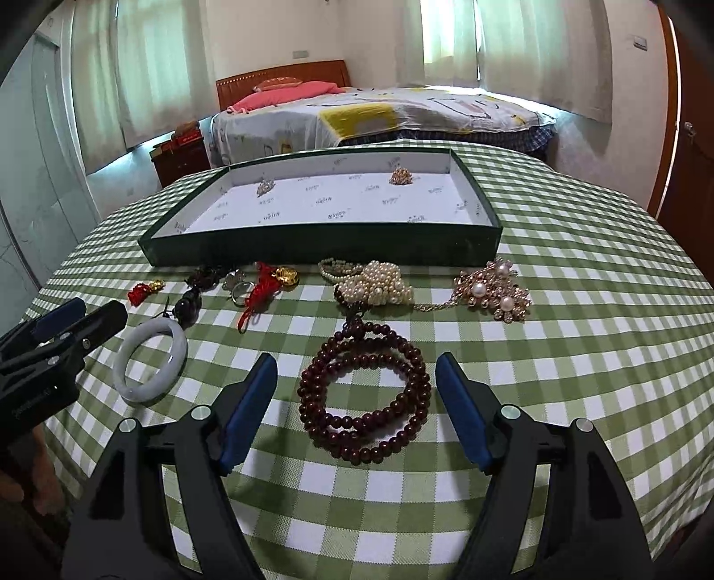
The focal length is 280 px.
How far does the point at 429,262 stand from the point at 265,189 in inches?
9.85

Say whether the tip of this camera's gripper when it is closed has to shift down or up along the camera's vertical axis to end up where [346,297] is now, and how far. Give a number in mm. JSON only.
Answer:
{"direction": "up", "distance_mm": 31}

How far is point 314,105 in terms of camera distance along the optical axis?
2.377ft

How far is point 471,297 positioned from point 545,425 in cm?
10.5

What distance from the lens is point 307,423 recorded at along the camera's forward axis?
11.4 cm

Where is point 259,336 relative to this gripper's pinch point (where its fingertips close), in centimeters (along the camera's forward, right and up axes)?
(3.2, -6.2, 0.7)

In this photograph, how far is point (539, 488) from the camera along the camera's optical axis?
3.01 inches

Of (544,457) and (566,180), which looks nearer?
(544,457)

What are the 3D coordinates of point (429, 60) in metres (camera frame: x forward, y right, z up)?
(1.421, 0.517, 1.633)

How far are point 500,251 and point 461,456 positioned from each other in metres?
0.16

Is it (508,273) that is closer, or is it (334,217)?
(508,273)

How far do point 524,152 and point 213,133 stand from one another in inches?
87.89

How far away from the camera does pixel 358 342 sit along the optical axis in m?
0.15

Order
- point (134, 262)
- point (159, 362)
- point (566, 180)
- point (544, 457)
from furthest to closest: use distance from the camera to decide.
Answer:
point (566, 180), point (134, 262), point (159, 362), point (544, 457)

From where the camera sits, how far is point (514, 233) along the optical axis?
223mm

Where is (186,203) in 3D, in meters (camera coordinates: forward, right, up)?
(0.288, -0.215, 0.107)

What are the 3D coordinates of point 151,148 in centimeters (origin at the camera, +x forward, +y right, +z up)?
(168.4, -181.6, 122.9)

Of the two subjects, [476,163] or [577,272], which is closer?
[577,272]

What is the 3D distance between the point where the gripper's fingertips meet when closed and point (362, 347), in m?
0.02

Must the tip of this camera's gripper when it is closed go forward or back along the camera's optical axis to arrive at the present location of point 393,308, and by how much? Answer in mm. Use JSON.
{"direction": "forward", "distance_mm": 40}

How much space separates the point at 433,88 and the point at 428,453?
7.120 ft

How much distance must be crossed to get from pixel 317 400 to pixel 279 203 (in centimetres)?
24.7

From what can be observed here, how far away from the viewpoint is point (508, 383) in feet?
0.40

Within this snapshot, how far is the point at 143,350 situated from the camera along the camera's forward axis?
0.511 feet

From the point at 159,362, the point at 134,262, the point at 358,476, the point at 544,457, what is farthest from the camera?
the point at 134,262

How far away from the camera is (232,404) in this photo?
0.08 meters

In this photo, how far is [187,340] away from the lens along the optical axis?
0.529ft
